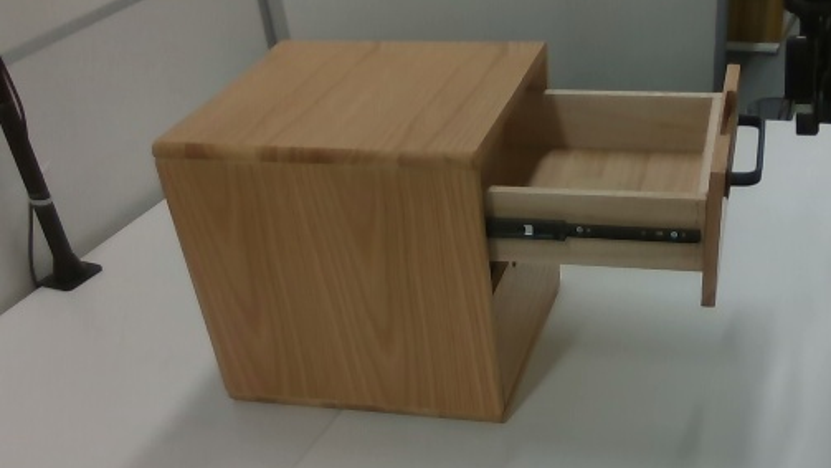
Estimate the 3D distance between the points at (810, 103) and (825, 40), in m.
0.06
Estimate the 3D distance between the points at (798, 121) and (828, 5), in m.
0.11
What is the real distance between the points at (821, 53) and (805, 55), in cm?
4.2
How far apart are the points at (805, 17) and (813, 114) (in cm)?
9.3
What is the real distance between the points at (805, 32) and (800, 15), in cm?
1.7
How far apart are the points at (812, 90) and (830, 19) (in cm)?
7.7
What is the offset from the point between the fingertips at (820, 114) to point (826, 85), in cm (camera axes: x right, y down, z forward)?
1.4, -3.8, 2.3
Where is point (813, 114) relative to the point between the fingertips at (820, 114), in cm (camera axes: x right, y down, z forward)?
-2.1, 1.3, -4.9
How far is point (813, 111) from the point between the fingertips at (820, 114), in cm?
5.6
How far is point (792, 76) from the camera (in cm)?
96.8
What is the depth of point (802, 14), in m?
0.96
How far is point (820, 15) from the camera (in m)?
0.95
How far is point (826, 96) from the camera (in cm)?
108.0
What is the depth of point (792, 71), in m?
0.96
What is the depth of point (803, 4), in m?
0.96
